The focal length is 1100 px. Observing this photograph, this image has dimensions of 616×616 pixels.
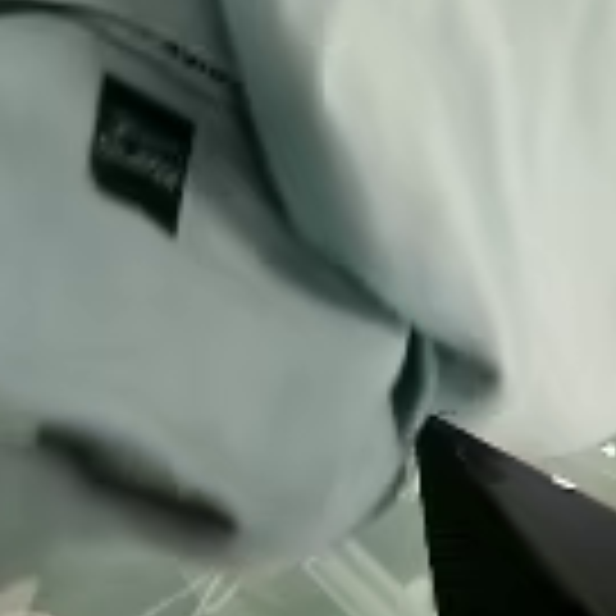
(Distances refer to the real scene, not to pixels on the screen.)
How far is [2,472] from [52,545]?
0.027 m

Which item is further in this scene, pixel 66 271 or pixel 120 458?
pixel 120 458

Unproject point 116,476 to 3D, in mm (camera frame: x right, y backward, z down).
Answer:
(-37, -210, 33)

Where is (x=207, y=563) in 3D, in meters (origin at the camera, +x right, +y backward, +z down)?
(-0.023, -0.247, 0.058)

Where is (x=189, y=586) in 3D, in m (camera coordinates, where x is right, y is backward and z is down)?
(-0.027, -0.251, 0.064)

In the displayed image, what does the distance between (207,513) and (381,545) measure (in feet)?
0.287

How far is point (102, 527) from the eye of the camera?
0.216 meters

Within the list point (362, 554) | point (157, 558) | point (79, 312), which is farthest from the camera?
point (362, 554)

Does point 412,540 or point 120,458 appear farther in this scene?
point 412,540

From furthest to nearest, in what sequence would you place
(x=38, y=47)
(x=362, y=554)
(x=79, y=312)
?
1. (x=362, y=554)
2. (x=79, y=312)
3. (x=38, y=47)

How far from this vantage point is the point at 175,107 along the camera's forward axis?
0.173 meters

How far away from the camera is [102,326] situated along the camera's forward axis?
0.186m

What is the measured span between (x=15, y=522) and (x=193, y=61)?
9.0 centimetres

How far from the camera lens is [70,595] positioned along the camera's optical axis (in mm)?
221

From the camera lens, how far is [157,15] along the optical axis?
162 millimetres

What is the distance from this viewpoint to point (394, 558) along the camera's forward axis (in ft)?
1.053

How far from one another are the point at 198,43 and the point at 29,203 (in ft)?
0.120

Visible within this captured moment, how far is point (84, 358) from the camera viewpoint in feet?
0.613

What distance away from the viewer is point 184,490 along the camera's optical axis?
0.226m

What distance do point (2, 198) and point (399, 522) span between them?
0.183m

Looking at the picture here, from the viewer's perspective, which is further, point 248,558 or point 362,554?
point 362,554

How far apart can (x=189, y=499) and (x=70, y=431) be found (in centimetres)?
4.2

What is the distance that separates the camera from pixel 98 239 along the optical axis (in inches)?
6.91
